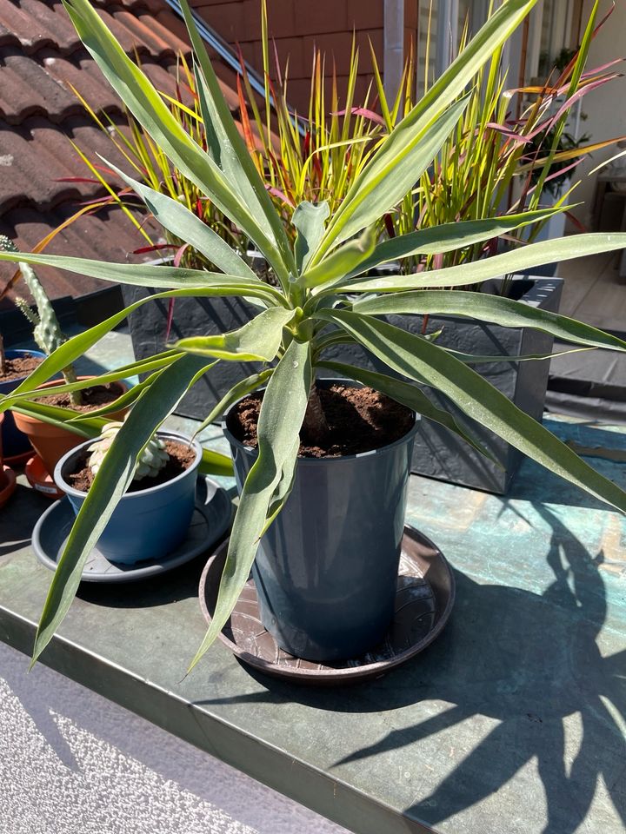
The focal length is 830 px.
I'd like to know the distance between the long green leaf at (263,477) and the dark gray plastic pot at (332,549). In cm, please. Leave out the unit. 15.4
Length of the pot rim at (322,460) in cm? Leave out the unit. 15.3
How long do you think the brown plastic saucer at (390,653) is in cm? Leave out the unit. 22.1
